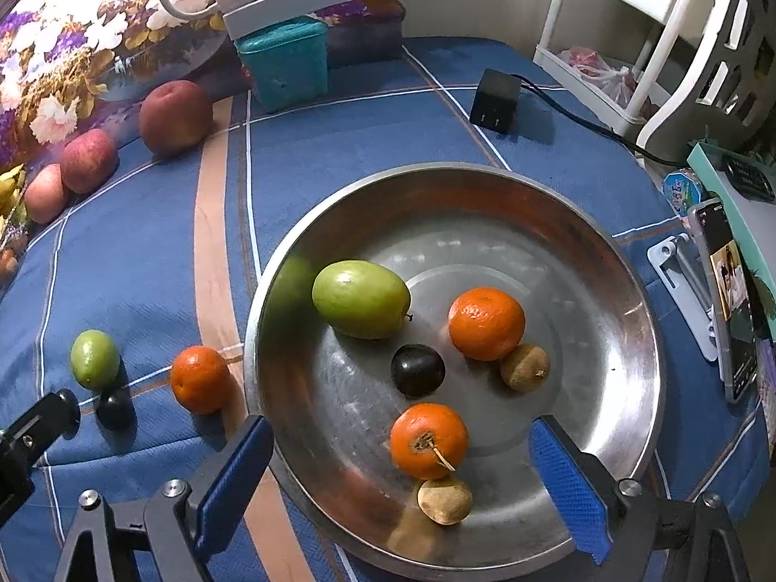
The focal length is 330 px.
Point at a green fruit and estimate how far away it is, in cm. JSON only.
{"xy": [361, 298], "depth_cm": 15.5}
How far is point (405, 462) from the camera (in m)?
0.14
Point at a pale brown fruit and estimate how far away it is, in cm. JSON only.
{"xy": [444, 499], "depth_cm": 13.8}
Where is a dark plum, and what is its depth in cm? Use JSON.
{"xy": [418, 369], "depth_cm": 16.0}
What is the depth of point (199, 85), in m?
0.25
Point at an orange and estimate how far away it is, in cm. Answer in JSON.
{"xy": [485, 323], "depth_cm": 15.6}
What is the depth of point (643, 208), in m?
0.24
